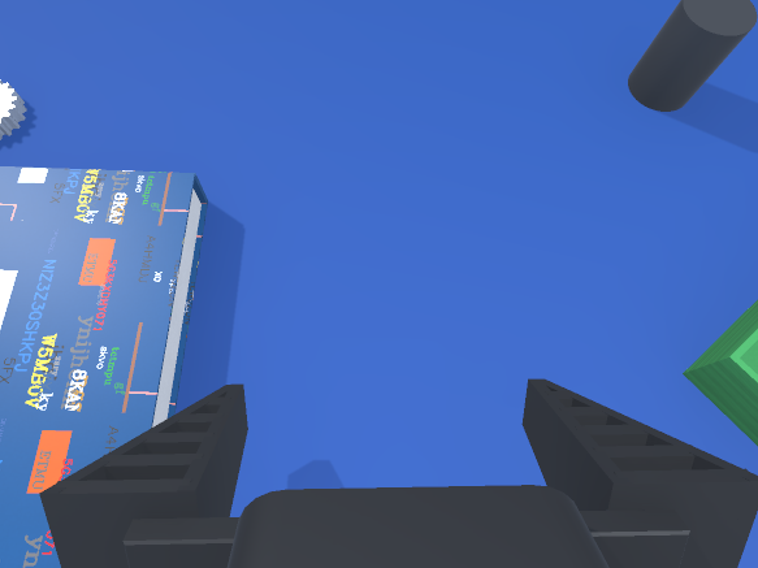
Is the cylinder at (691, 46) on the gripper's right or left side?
right

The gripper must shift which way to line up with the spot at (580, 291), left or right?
right

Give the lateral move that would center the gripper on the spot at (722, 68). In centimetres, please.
right by 15.4

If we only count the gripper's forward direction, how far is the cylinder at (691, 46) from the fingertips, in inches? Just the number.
3.3

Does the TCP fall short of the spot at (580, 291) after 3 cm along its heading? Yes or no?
yes

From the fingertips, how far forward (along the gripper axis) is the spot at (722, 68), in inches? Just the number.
4.8

